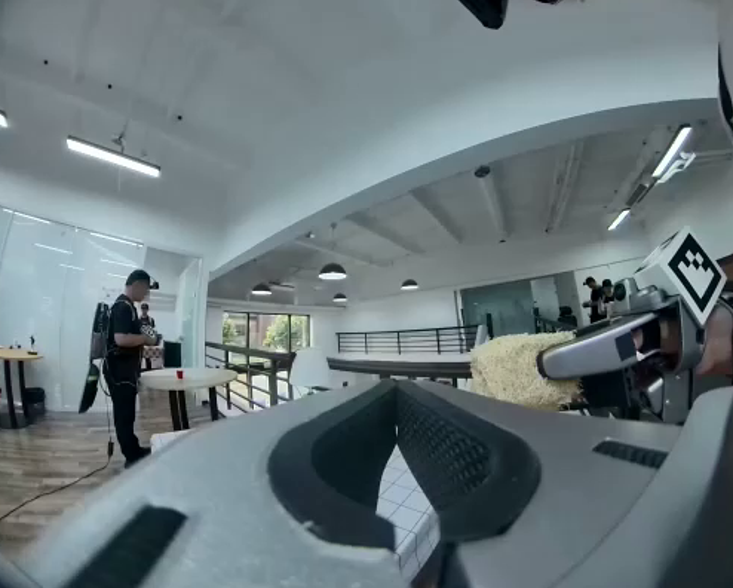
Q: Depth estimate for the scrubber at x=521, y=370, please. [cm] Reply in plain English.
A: Estimated at 15 cm.
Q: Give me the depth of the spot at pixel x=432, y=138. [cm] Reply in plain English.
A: I'd say 122 cm.
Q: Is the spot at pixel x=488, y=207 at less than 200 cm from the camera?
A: Nope
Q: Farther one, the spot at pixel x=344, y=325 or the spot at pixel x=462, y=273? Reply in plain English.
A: My answer is the spot at pixel x=344, y=325.
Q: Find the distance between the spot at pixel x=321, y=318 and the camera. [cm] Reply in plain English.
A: That's 733 cm.
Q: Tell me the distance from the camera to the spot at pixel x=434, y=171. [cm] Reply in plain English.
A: Somewhere near 127 cm.
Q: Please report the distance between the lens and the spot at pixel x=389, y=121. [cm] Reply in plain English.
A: The camera is 147 cm from the spot at pixel x=389, y=121.
